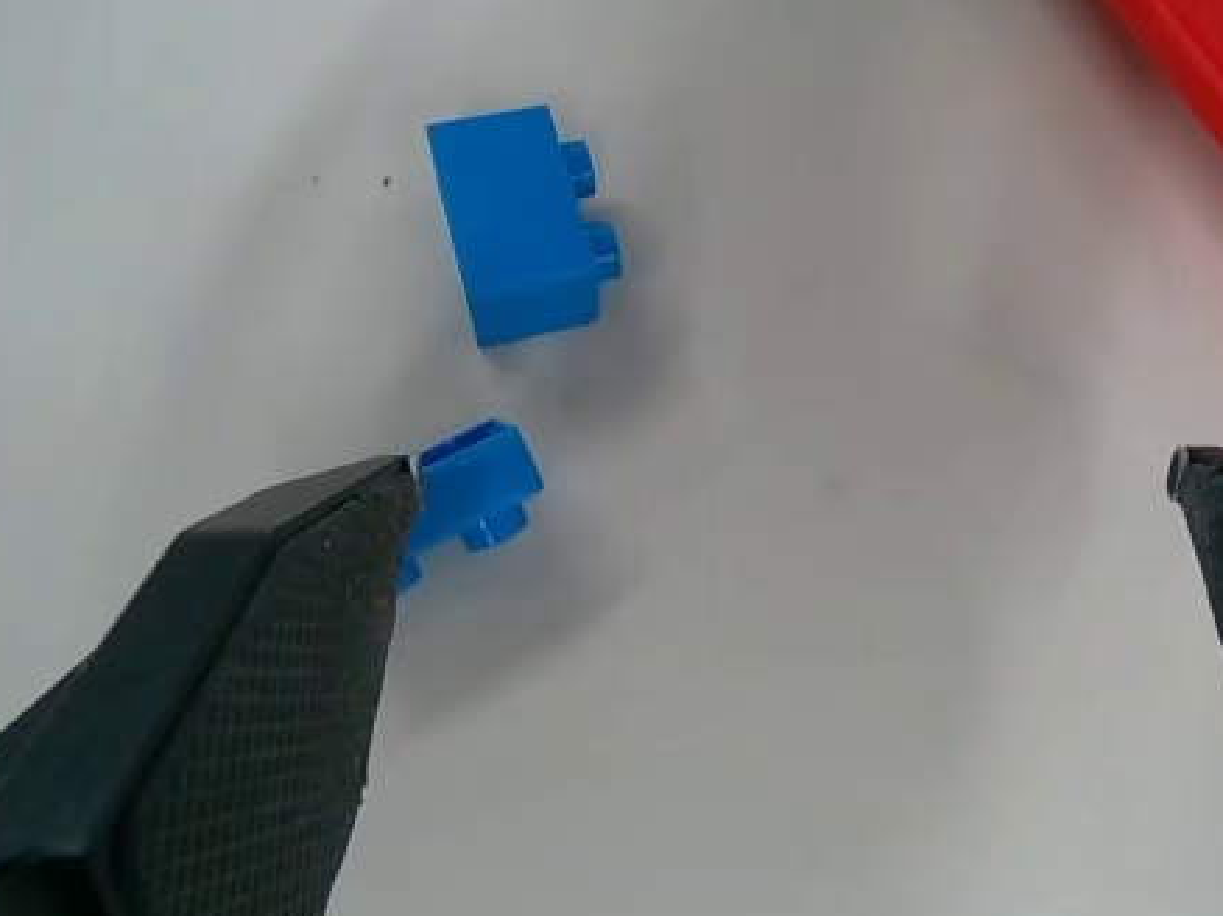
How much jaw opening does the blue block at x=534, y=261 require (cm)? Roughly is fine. 2 cm.
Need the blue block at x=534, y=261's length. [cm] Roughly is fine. 3 cm.
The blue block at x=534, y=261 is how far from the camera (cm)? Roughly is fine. 16 cm.
